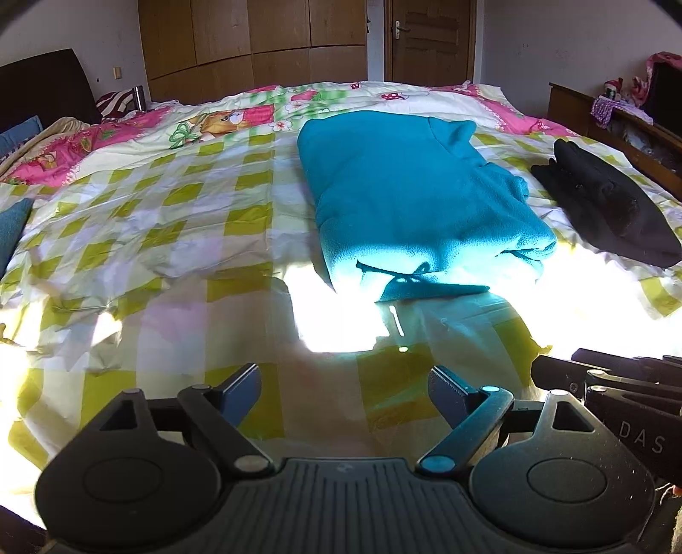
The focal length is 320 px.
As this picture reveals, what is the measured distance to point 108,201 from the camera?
0.43 meters

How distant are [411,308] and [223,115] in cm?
70.7

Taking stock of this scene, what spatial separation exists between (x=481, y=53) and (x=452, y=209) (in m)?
3.26

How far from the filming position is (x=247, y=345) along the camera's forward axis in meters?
0.21

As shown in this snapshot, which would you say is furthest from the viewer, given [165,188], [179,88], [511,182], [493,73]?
[493,73]

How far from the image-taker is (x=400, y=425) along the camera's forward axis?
0.576 feet

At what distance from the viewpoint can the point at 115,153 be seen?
554mm

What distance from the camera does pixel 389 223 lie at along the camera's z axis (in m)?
0.24

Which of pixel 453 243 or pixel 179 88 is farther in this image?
pixel 179 88

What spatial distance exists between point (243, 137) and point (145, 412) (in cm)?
64.8

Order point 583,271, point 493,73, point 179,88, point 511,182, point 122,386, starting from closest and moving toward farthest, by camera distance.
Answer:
point 122,386 → point 583,271 → point 511,182 → point 179,88 → point 493,73

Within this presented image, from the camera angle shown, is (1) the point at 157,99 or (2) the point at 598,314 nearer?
(2) the point at 598,314

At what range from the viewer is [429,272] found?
0.736 feet

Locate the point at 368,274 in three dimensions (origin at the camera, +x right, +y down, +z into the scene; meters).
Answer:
(0.017, -0.015, 0.223)

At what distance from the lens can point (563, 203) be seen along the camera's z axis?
356 mm

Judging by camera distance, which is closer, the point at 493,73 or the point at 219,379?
the point at 219,379

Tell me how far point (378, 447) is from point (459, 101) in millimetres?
821

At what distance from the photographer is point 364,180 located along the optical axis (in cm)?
28.4

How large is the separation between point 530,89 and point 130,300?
9.250 ft

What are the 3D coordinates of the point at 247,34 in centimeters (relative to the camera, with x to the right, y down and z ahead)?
(-67.5, -183.2, 158.4)

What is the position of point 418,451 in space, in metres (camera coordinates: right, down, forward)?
(0.043, 0.091, 0.164)

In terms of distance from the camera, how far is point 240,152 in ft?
1.72

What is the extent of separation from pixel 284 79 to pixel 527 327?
2.38 metres
